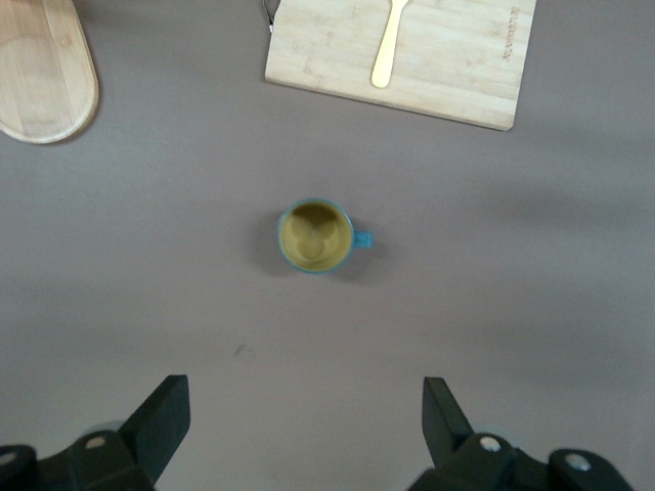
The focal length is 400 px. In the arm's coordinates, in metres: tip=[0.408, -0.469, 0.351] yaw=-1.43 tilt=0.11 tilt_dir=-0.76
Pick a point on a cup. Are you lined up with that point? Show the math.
Cup: at (317, 235)
Going straight down, the gripper lands at: (300, 291)
Offset right in the image ~ 0.023 m
Offset up in the image ~ 0.072 m
Image right, in the arm's axes = (cos(yaw), sin(yaw)) = (cos(-1.43), sin(-1.43)) = (0.140, -0.990)
Image up, in the arm's axes = (-sin(yaw), cos(yaw)) = (0.990, 0.140)
Move = offset right * image right + offset up * image up = 0.023 * (0.140, -0.990) + 0.072 * (0.990, 0.140) = (0.074, -0.013) m
New position = tip + move = (0.408, -0.469) + (0.074, -0.013) = (0.482, -0.482) m
Distance to move = sqrt(0.074**2 + (-0.013)**2) = 0.075 m
Lined up (within 0.02 m)? 0.075 >= 0.02, so no
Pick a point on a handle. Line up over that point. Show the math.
Handle: at (362, 237)
Going straight down, the gripper lands at: (300, 291)
Offset right in the image ~ 0.070 m
Offset up in the image ~ 0.069 m
Image right, in the arm's axes = (cos(yaw), sin(yaw)) = (cos(-1.43), sin(-1.43)) = (0.140, -0.990)
Image up, in the arm's axes = (-sin(yaw), cos(yaw)) = (0.990, 0.140)
Move = offset right * image right + offset up * image up = 0.070 * (0.140, -0.990) + 0.069 * (0.990, 0.140) = (0.078, -0.060) m
New position = tip + move = (0.408, -0.469) + (0.078, -0.060) = (0.486, -0.529) m
Distance to move = sqrt(0.078**2 + (-0.060)**2) = 0.098 m
Lined up before the move (within 0.02 m)? 0.098 >= 0.02, so no
